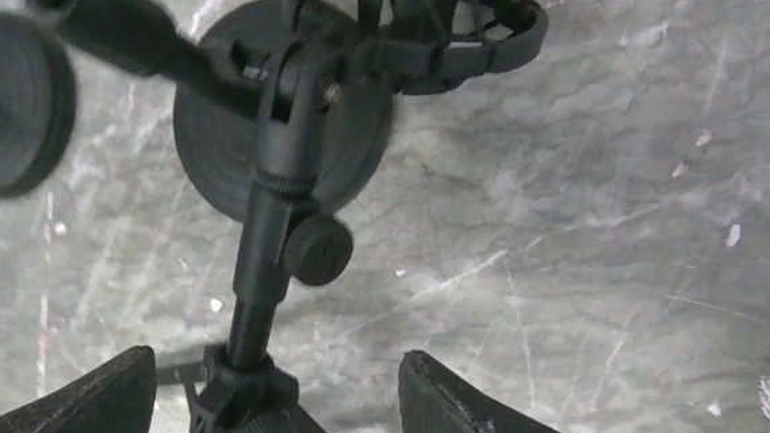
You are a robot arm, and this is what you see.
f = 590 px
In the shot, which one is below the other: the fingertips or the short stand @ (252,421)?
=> the short stand @ (252,421)
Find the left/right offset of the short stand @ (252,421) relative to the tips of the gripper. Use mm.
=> left: 11 mm
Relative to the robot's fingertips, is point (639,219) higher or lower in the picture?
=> higher
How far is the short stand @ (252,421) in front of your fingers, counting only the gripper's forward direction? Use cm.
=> roughly 1.5 cm
